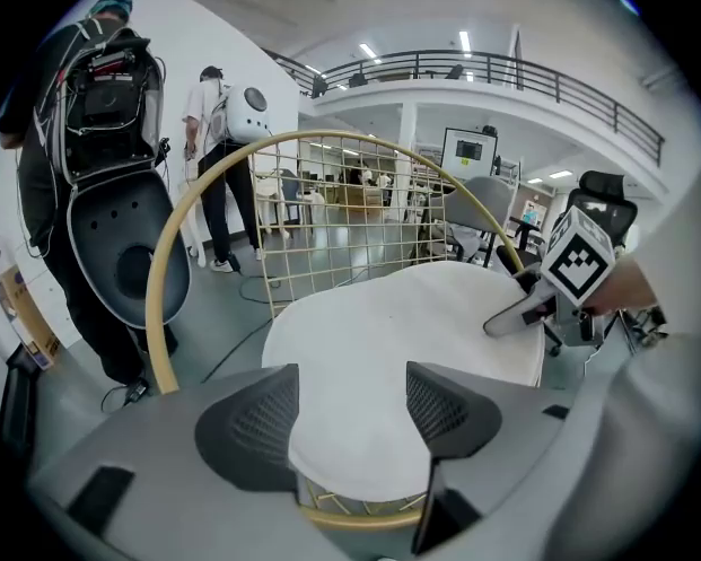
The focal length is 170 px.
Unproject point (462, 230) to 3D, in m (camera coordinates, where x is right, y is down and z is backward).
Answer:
(0.697, -0.311, -0.932)

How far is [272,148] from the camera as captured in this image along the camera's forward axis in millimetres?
1658

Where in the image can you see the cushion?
(382, 338)

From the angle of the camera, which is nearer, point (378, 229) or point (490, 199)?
point (490, 199)

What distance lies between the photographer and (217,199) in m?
0.934

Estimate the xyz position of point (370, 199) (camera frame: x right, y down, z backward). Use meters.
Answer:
(0.444, -1.780, -3.503)

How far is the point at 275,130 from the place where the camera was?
1571 millimetres

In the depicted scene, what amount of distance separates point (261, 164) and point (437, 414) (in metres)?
2.391

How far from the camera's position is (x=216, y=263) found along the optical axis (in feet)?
3.952

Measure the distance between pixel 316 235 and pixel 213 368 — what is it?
181.8 centimetres

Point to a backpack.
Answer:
[90,125]

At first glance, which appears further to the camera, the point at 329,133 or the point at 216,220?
the point at 216,220

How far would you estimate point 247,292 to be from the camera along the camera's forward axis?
39.59 inches

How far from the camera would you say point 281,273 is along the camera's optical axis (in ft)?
4.070

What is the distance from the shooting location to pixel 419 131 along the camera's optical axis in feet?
11.105

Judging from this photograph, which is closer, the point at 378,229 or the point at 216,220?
the point at 216,220

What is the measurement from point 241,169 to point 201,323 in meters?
1.071

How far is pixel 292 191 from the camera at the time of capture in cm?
197.9

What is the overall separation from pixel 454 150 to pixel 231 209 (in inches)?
88.62
